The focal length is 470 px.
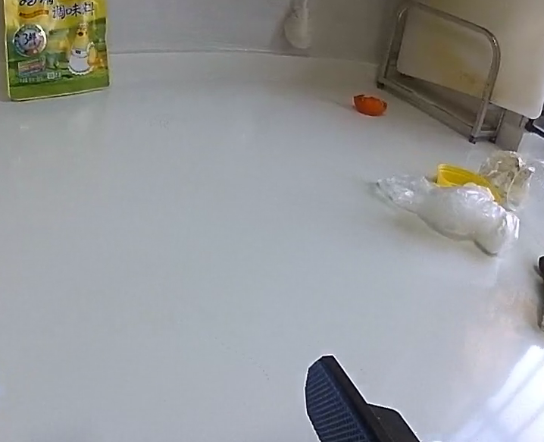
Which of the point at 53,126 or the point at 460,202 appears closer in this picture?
the point at 460,202

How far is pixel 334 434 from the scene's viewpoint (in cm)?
10.2

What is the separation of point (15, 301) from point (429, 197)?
332 mm

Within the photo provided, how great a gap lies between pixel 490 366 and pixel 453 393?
44mm

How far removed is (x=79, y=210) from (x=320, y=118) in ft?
1.16

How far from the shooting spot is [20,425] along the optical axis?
0.16 metres

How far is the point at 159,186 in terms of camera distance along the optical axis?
13.90 inches

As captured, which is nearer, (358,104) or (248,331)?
(248,331)

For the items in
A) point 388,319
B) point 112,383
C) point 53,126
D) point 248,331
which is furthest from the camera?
point 53,126

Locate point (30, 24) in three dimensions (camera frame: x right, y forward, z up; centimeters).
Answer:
(-25.0, 42.5, 22.0)

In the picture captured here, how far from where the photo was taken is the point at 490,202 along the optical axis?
14.92 inches

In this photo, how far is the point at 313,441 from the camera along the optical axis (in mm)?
198

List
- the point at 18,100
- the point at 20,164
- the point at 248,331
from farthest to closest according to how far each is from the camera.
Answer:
1. the point at 18,100
2. the point at 20,164
3. the point at 248,331

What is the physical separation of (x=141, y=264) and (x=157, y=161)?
14.0 cm

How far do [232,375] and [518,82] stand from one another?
0.60 m

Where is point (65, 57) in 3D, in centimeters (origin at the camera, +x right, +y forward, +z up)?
(-22.3, 46.4, 18.8)

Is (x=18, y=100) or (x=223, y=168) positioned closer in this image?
(x=223, y=168)

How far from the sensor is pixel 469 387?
248 millimetres

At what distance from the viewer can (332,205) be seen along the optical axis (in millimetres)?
389

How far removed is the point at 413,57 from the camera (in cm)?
73.4

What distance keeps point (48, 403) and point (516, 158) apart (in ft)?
1.76

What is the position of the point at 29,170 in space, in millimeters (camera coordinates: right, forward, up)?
(-191, 333, 42)

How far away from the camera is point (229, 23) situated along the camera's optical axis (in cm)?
59.6
